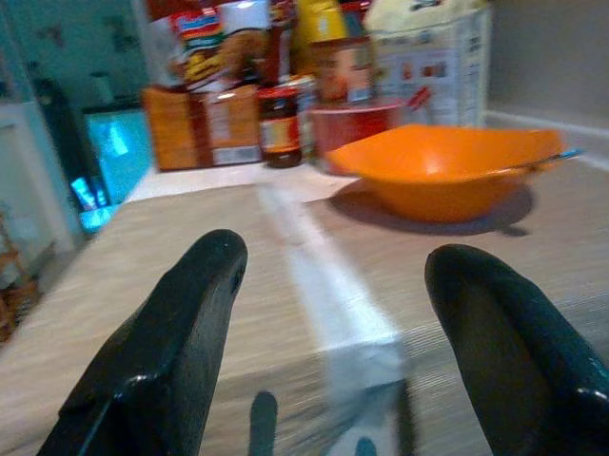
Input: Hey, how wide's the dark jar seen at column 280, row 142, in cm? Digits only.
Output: 5.2
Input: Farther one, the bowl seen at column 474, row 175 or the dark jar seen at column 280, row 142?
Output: dark jar
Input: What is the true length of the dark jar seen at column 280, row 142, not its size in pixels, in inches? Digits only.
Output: 4.2
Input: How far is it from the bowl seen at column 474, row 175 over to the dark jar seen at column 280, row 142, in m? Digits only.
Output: 0.323
